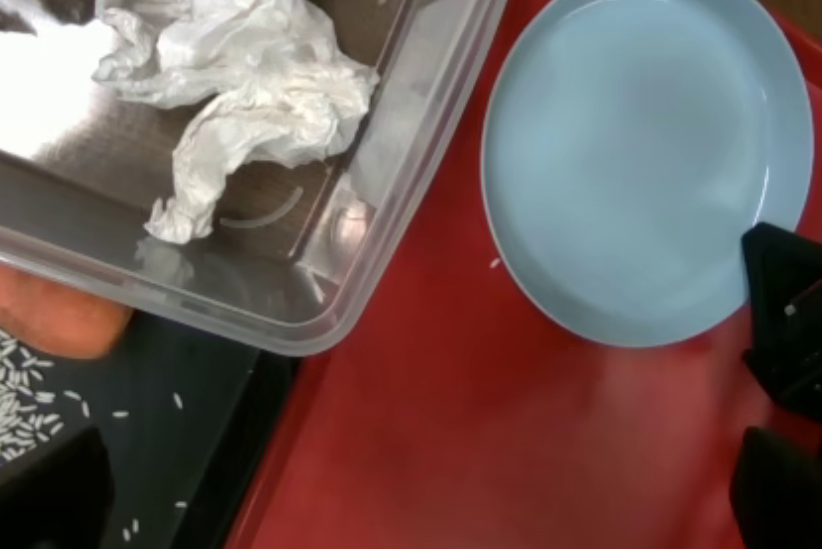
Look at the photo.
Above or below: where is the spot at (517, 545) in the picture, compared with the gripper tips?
below

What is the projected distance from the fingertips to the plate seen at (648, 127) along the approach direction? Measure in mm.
247 mm

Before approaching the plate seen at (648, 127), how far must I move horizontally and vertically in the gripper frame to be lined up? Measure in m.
0.113 m to the right, 0.024 m down

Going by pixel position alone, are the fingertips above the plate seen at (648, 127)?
no

